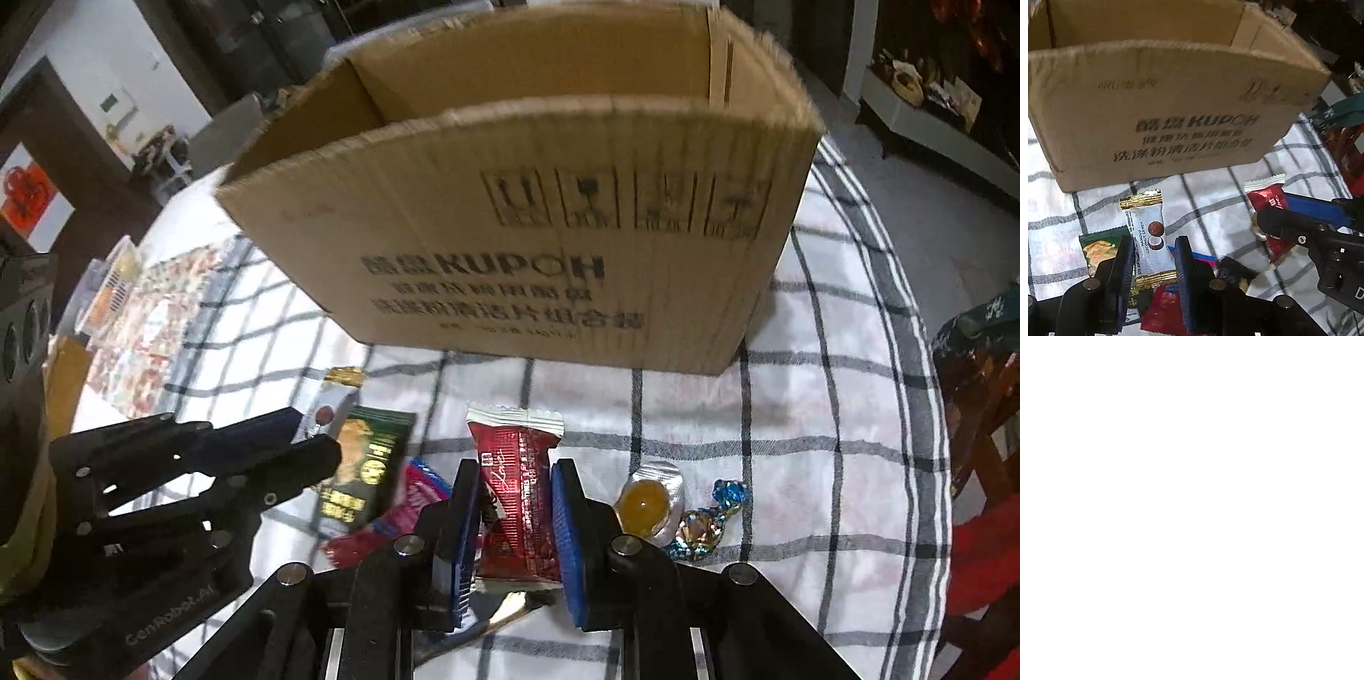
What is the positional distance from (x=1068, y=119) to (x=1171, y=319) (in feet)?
0.508

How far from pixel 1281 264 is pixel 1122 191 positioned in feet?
0.620

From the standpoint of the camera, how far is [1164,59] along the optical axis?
10.4 centimetres

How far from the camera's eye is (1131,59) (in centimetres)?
9.6

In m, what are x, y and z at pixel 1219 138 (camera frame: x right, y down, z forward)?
(0.021, -0.025, 0.195)

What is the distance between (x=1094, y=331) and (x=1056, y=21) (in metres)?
0.250

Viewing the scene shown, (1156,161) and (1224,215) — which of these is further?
(1224,215)

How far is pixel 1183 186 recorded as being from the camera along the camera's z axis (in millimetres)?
234

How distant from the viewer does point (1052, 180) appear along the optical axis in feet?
0.623

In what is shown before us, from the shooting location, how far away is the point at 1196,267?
0.302ft

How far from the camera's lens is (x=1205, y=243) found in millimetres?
209

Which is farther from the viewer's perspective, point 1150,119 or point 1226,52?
point 1150,119

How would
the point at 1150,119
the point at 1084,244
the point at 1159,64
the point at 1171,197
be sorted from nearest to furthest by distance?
the point at 1159,64
the point at 1150,119
the point at 1084,244
the point at 1171,197

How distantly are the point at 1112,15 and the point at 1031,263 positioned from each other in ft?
0.838

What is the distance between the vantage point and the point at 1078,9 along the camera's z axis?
0.158m

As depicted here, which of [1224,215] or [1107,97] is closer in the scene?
[1107,97]

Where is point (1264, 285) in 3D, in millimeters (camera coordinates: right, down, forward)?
(76, 118, 203)

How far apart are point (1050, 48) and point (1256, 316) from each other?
257mm

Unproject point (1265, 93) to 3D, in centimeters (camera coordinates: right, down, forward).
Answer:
(5.3, -5.5, 15.7)

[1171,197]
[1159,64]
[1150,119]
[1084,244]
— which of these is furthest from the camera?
[1171,197]

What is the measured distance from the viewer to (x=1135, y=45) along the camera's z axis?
3.58 inches

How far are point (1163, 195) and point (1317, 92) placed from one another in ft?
0.597

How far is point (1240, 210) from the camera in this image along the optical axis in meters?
0.240
